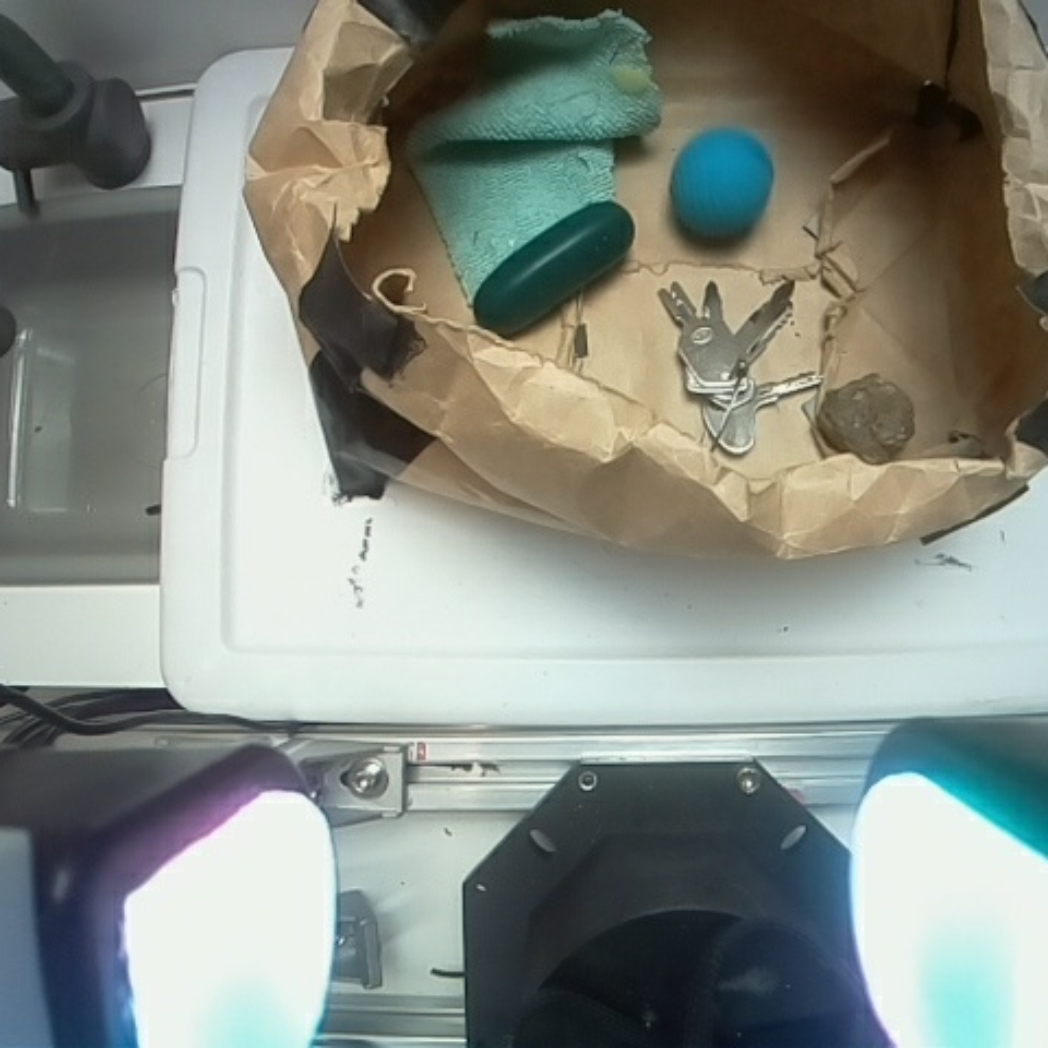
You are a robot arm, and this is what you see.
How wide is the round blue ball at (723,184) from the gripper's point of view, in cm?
3.7 cm.
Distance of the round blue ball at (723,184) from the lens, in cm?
26.0 cm.
